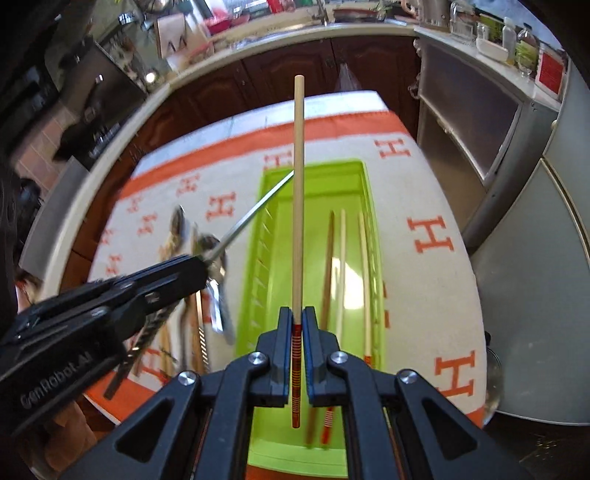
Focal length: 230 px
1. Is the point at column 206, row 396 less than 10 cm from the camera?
yes
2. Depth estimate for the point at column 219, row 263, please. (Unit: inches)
roughly 10.3 in
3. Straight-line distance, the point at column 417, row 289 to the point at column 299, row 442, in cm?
roughly 18.5 cm
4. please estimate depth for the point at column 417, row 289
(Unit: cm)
roughly 19.4 cm
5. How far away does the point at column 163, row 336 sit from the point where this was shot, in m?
roughly 0.237 m
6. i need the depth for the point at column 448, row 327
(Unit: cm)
roughly 16.9 cm
